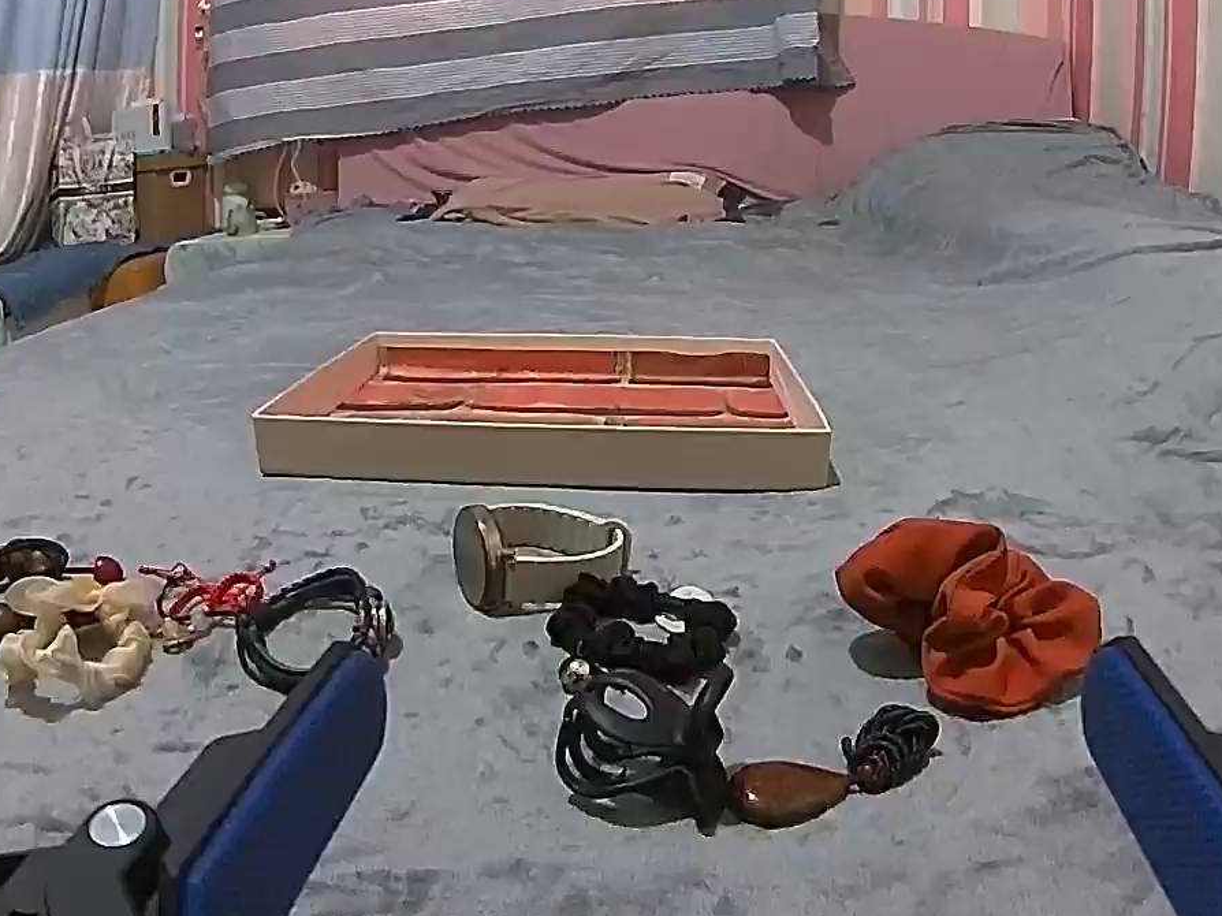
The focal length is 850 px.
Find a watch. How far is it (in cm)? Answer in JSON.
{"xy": [502, 563], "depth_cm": 32.9}
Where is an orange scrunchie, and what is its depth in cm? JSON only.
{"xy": [1002, 630], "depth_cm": 29.2}
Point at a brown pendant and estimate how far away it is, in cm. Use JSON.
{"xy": [775, 792], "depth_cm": 23.9}
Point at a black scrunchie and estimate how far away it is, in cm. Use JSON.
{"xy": [592, 625], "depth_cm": 32.1}
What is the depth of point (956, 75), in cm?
209.2
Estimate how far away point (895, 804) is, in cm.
23.9
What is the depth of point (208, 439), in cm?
49.9
